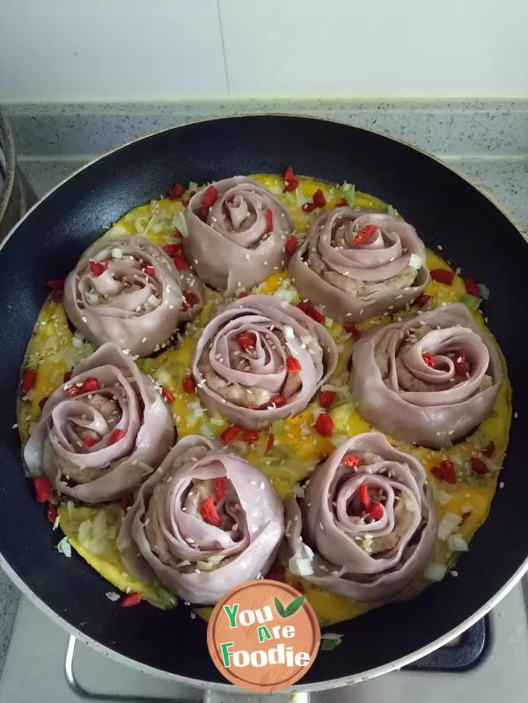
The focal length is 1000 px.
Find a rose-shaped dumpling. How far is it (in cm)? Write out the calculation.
Location: (202, 523)
Opposite edges: (130, 572), (264, 477)
Size in pixels = √((264 − 130)² + (572 − 477)²) = 164 px
True size ≈ 6.6 cm
Depth = focal length × true size / size in pixels = 1000 × 6.6 / 164 = 40.2 cm
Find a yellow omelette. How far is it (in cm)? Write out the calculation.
Location: (289, 431)
Opposite edges: (25, 365), (503, 452)
Size in pixels = √((503 − 25)² + (452 − 365)²) = 486 px
True size ≈ 21.3 cm
Depth = focal length × true size / size in pixels = 1000 × 21.3 / 486 = 43.8 cm
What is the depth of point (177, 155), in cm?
48.9
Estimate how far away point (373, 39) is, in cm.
48.4
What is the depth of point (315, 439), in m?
0.44
